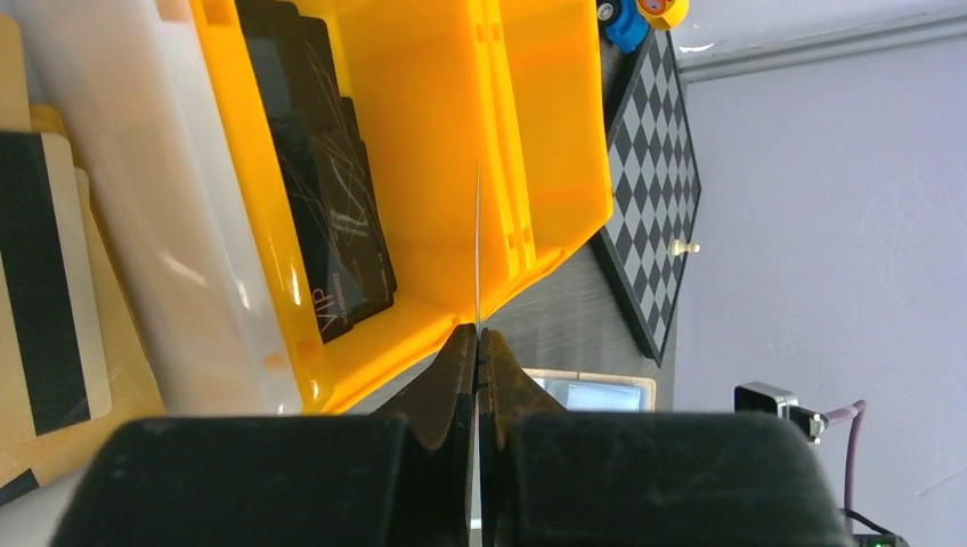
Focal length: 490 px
In this image, the yellow bin seen at <549, 137> sits on the gripper's right.
Counting only the direction the gripper points, the yellow bin seen at <549, 137> is ahead of the jaw tips by 0.191 m.
